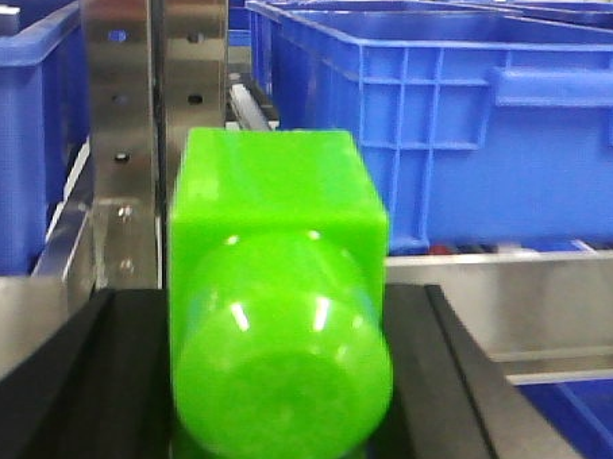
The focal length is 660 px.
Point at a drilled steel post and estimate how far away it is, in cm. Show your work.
Pixel: (153, 49)
Edges: (88, 67), (227, 67)
Apparent size = 227 − 88 = 139 px
Actual size ≈ 10.7 cm
Distance from the camera = focal length × actual size / apparent size = 660 × 10.7 / 139 = 50.8 cm
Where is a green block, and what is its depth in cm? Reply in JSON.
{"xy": [276, 212], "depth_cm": 8.8}
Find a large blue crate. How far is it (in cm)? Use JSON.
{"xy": [489, 116], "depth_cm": 49.8}
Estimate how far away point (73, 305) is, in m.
0.449
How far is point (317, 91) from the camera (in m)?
0.496
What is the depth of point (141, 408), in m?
0.082
